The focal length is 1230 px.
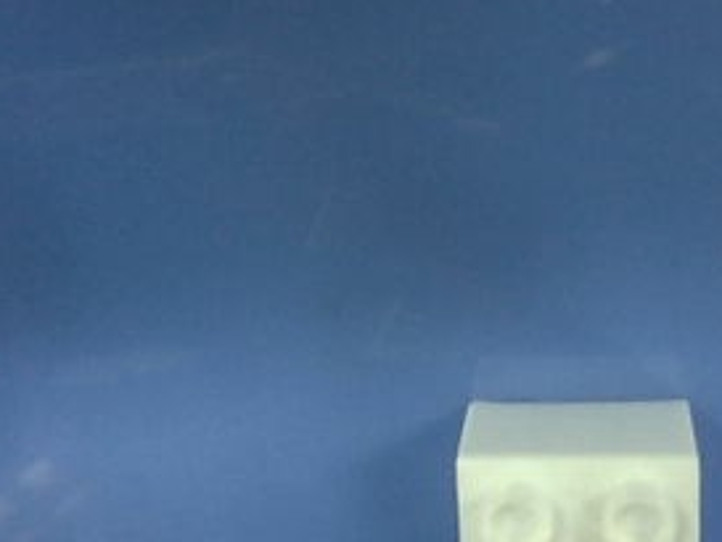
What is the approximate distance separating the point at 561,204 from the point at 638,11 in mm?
28

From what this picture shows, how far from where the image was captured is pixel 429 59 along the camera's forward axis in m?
0.167

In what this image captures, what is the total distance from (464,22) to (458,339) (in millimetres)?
46

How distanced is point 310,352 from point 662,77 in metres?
0.064

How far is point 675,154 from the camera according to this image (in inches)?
6.47

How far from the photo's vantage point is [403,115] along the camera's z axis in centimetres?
16.9

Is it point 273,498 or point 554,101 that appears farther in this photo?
point 273,498

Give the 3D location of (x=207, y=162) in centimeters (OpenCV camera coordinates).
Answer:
(-2.2, -1.5, 17.6)

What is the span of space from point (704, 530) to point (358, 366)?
0.057 m

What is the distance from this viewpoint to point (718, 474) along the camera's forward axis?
17.7 centimetres

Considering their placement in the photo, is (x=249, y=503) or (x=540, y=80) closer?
(x=540, y=80)

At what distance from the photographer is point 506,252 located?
17.3cm

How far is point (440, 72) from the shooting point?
16.7 cm

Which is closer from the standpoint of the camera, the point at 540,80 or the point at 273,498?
the point at 540,80

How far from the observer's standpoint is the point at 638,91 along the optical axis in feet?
0.534

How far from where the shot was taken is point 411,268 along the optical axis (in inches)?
6.91

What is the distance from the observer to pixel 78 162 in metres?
0.180

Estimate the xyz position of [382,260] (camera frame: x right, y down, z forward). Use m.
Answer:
(0.003, -0.002, 0.176)

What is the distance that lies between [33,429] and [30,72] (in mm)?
55

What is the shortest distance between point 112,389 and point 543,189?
72mm

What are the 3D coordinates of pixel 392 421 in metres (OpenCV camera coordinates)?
(0.005, 0.022, 0.183)
